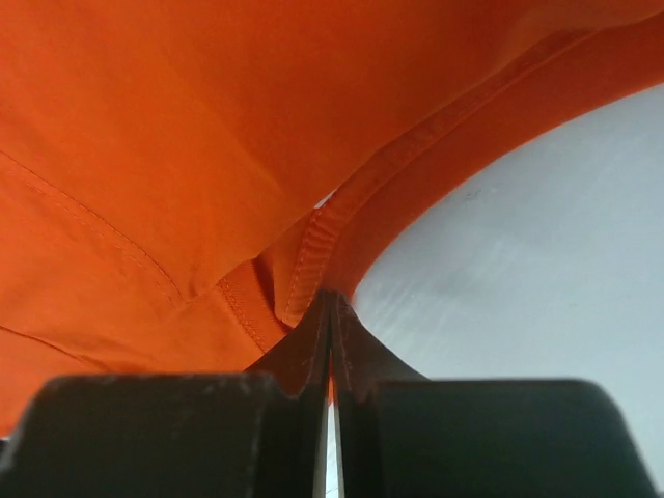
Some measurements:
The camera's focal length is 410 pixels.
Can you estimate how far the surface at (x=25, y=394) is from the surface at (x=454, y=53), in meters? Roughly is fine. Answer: 0.26
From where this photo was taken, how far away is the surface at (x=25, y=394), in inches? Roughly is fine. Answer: 9
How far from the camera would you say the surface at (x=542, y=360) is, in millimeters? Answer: 172
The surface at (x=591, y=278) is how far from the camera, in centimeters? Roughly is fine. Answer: 14
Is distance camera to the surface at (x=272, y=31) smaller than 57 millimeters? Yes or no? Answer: No
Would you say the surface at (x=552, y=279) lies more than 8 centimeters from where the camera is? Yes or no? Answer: Yes
